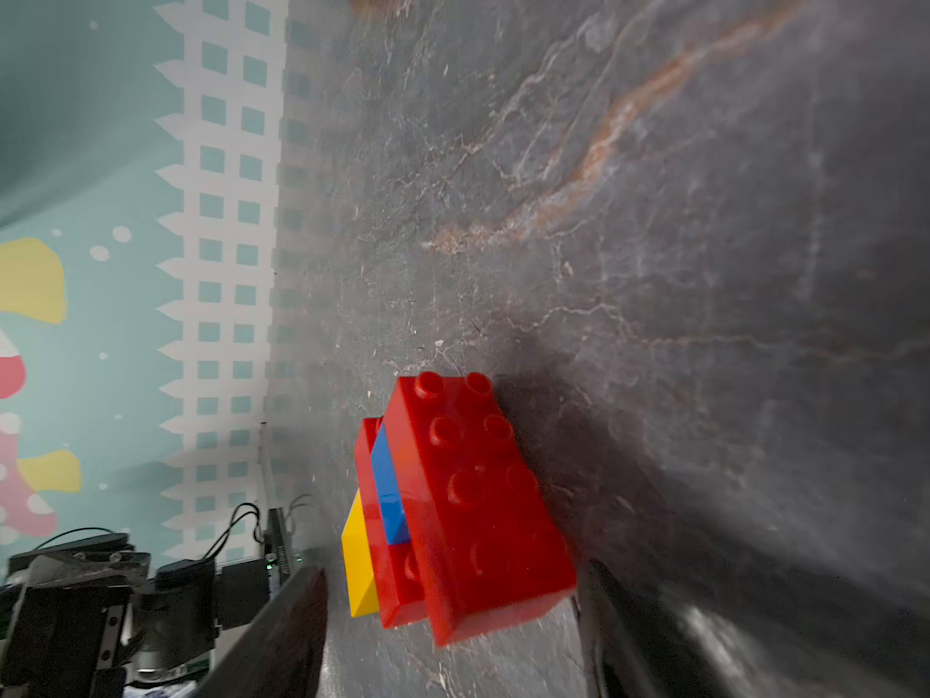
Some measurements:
If I wanted my jaws lined up with the red lego brick seen at (493, 559), how far would I slide sideways, in inches? Reply in plain English.

Maybe 0.4 inches to the right.

What is the depth gap between the gripper fingertips and the small square blue plastic brick seen at (381, 456), along the approach direction only, in inches? Reply in plain English.

Roughly 1.6 inches.

Where's the small square blue plastic brick seen at (381, 456) relative to the claw, left or right? Reply in plain English.

Pretty sure it's left.

